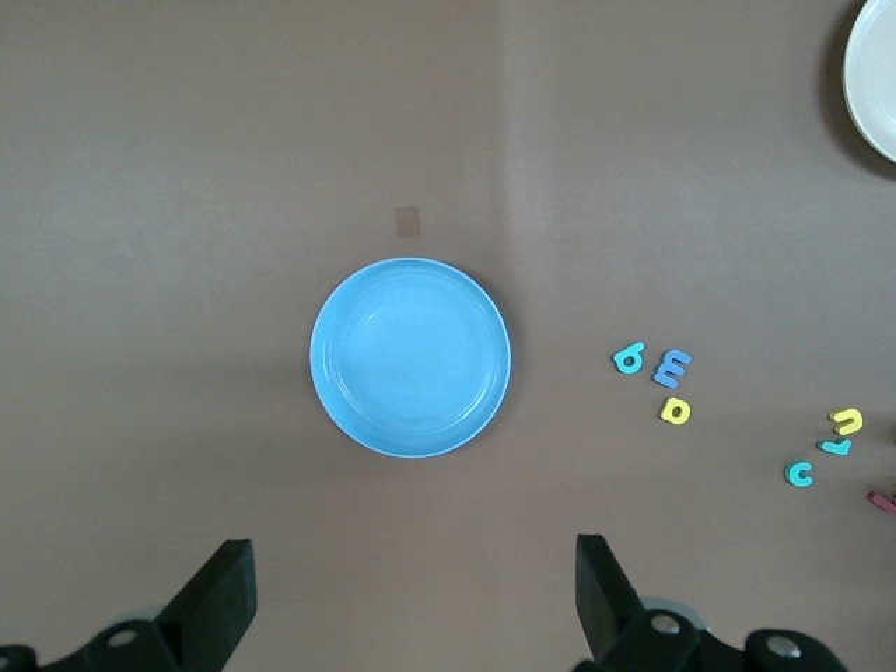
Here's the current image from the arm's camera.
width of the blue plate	19.8 cm
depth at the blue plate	54.9 cm
